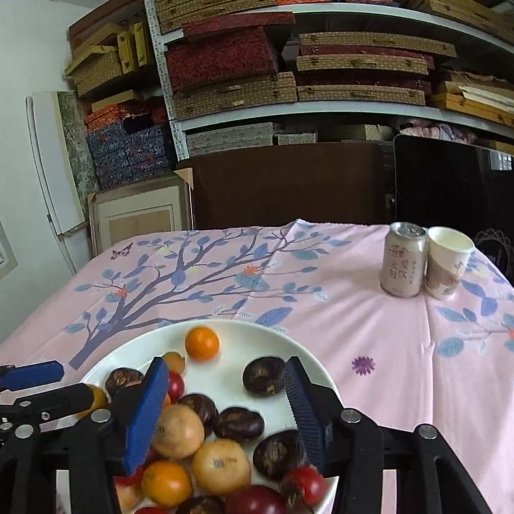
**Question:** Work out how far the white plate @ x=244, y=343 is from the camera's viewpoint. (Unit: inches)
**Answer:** 11.2

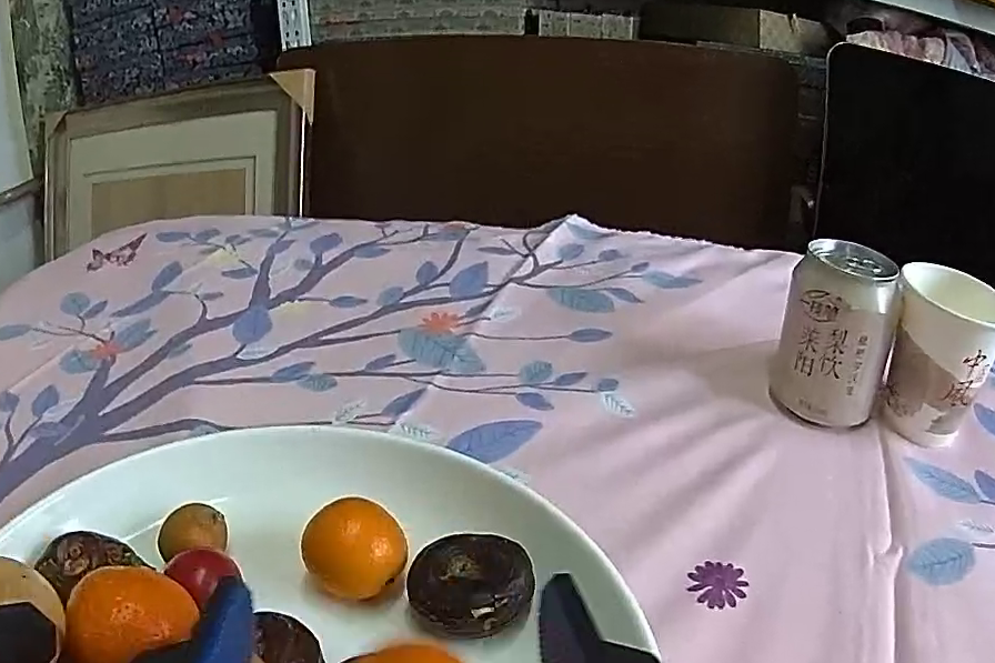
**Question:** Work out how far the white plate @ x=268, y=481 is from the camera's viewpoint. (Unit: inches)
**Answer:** 11.2

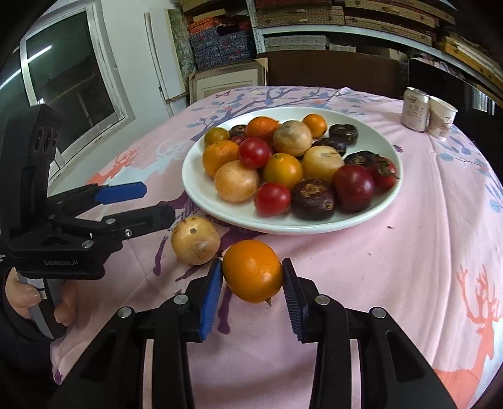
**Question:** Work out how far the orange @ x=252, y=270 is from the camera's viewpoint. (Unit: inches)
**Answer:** 4.2

